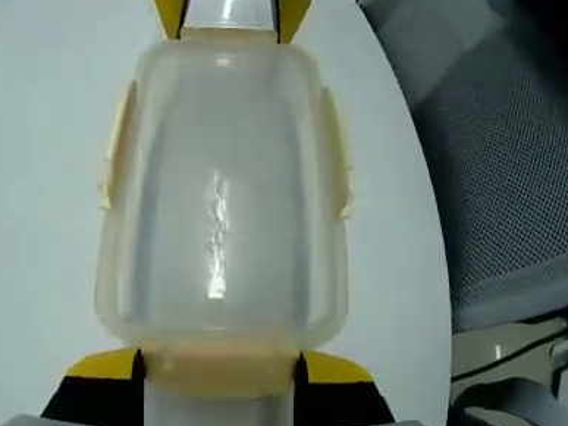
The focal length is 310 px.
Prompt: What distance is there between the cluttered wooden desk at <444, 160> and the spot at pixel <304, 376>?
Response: I can't spot any cluttered wooden desk.

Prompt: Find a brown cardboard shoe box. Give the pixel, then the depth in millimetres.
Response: I'd need a view that shows the brown cardboard shoe box, and this one doesn't.

